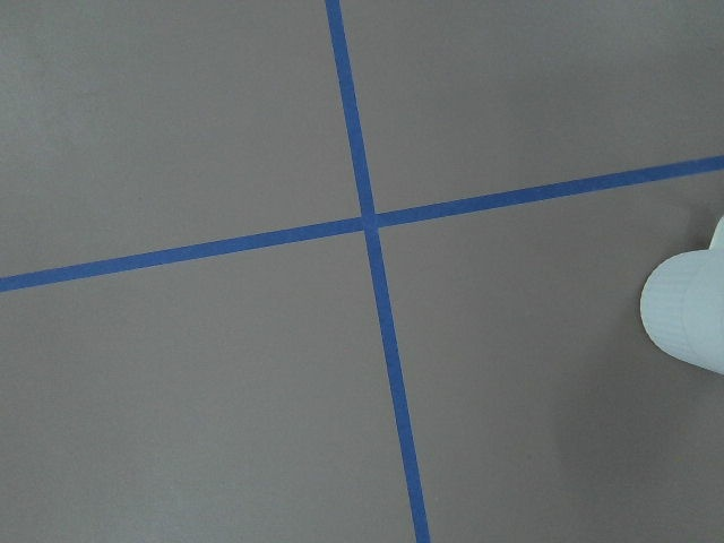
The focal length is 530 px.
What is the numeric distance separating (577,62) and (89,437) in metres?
0.438

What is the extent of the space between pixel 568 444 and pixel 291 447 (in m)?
0.197

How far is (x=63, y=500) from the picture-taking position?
37.8 cm

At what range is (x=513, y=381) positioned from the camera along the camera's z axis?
0.374m

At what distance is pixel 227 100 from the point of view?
374 millimetres

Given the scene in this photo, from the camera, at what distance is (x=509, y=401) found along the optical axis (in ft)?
1.226

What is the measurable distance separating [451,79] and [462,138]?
42 mm

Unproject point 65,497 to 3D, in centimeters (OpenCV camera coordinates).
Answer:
(-21.5, 16.1, 37.8)

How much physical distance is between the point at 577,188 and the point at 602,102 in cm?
6.3

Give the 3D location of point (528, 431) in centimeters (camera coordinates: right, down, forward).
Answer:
(11.8, 11.2, 37.4)

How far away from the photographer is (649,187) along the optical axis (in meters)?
0.371

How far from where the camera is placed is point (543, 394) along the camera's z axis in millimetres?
373

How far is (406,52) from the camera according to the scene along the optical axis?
37.2 centimetres

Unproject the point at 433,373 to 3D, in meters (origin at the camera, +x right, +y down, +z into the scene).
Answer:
(0.051, 0.071, 0.374)

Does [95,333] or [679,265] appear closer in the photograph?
[679,265]

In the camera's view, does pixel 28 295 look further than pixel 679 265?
Yes

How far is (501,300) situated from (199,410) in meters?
0.229

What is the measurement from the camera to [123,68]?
1.231ft

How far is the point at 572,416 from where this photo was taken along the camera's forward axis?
37.3cm

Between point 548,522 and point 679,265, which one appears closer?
point 679,265

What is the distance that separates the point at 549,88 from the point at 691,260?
0.150 meters
